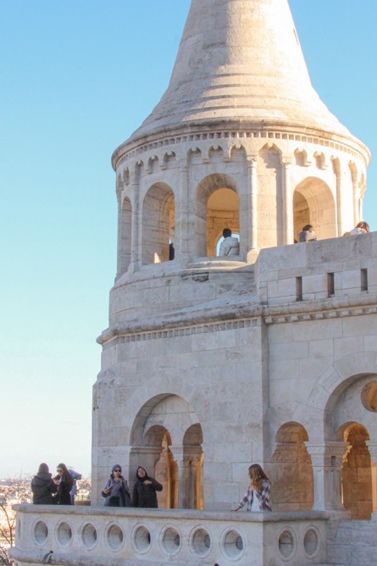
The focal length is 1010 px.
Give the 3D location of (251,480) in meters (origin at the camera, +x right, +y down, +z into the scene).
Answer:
(0.84, 2.66, 13.62)

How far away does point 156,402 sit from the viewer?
1663cm

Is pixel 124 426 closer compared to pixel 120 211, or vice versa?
pixel 124 426

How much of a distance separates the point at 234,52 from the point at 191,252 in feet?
13.5

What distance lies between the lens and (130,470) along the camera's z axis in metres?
16.8

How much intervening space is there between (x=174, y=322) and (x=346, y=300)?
3216 mm

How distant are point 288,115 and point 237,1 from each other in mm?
2955

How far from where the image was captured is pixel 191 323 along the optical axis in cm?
1578

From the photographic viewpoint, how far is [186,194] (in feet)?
59.1

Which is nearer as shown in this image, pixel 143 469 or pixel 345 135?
pixel 143 469

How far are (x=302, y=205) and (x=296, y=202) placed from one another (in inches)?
5.7

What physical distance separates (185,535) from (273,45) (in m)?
10.0

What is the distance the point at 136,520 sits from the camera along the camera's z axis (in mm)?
14028

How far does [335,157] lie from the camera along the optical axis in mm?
18646

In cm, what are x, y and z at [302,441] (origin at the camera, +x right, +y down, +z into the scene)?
(169, 235, 1511)

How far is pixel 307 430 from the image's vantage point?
14190 millimetres

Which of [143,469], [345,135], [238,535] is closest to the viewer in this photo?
[238,535]

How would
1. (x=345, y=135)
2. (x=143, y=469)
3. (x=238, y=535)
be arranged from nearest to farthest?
(x=238, y=535) < (x=143, y=469) < (x=345, y=135)

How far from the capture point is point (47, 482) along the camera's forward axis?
16248 mm

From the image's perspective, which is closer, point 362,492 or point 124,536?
point 124,536

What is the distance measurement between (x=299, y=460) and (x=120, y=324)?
3963mm

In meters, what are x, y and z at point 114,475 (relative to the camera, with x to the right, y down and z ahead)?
(-1.12, 2.94, 15.49)

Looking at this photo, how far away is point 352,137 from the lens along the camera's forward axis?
1900 cm
